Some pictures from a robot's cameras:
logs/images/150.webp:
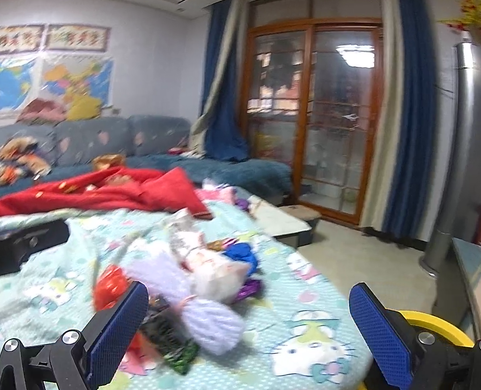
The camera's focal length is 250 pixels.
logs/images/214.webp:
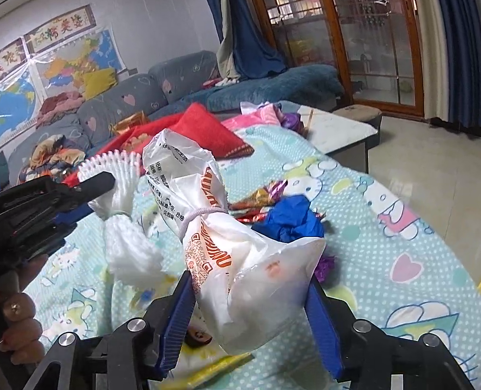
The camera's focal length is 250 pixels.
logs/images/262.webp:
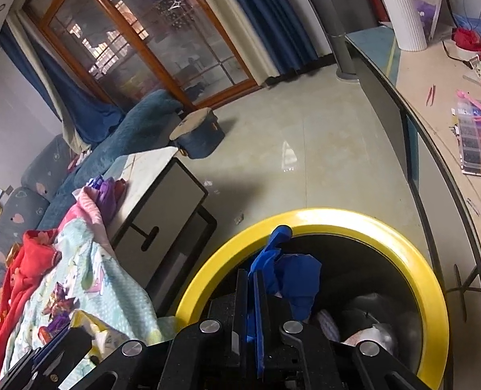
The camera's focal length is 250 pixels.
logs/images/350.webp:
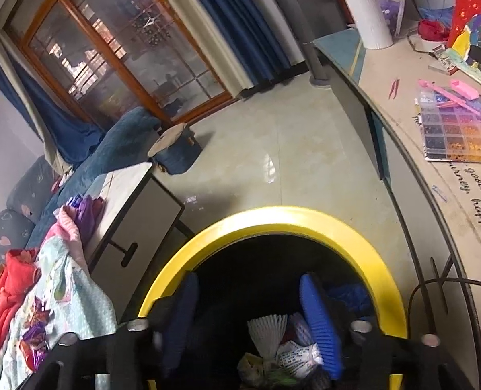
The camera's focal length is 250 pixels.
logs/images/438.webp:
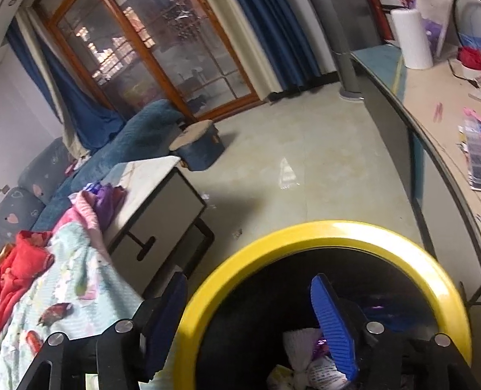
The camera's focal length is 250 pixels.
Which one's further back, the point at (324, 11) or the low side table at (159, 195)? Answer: The point at (324, 11)
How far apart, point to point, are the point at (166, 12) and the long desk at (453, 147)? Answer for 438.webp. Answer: 2.412 metres
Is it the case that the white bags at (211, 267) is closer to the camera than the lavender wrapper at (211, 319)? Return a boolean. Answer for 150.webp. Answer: False
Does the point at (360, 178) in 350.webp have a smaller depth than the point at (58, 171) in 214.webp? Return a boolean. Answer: True
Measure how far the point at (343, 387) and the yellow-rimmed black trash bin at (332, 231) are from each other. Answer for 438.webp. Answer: 0.229 metres
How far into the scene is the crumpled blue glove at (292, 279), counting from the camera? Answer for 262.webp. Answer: 0.128 metres
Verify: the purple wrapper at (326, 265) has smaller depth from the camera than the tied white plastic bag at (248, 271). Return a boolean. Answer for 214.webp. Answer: False
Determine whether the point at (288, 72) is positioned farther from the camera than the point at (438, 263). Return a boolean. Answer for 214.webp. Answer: True
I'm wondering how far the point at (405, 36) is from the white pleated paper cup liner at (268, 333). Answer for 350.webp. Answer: 0.902 metres
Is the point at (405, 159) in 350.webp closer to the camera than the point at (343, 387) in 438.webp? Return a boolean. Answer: False
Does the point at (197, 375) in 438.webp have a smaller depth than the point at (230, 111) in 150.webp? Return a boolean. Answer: True
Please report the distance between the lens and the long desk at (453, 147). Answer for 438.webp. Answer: 0.302 metres
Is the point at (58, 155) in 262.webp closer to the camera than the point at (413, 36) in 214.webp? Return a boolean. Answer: False
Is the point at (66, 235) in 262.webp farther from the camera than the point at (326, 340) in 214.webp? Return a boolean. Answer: True
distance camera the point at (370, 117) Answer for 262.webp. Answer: 1.086 metres
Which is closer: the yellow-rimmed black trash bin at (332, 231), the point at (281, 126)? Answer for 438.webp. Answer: The yellow-rimmed black trash bin at (332, 231)
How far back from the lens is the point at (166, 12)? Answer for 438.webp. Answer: 1.752 metres
